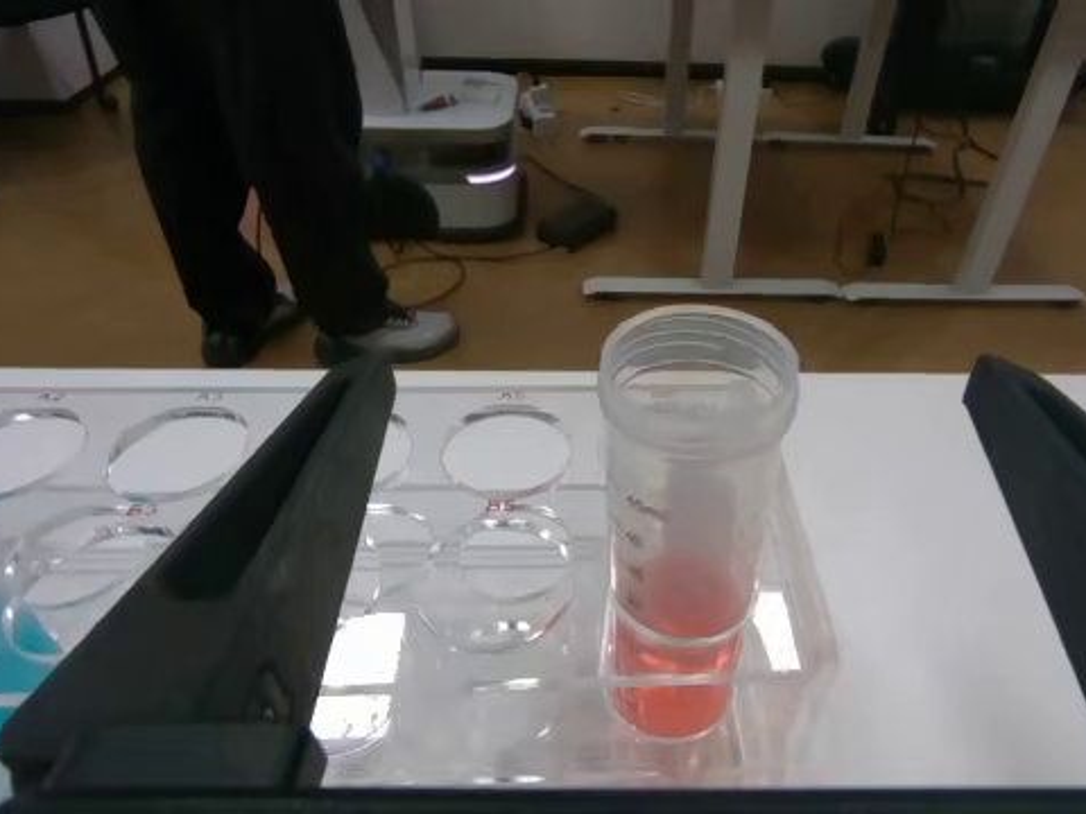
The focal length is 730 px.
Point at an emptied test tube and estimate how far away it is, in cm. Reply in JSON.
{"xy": [697, 362], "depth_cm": 10.8}
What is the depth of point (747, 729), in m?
0.18
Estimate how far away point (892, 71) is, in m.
2.54
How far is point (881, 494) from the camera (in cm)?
25.1
